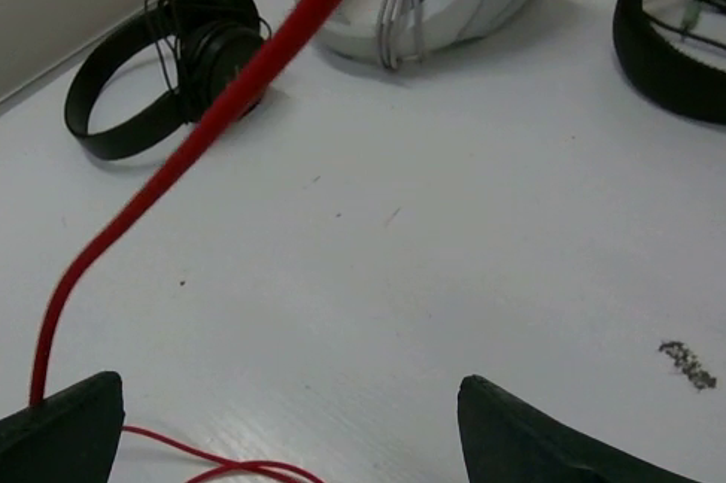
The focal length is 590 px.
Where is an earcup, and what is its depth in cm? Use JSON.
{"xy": [218, 49], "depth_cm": 39.1}
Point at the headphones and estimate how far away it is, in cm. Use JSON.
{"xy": [212, 17], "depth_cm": 44.1}
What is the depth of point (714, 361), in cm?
26.9
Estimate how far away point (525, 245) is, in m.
0.327
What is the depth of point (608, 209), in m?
0.329
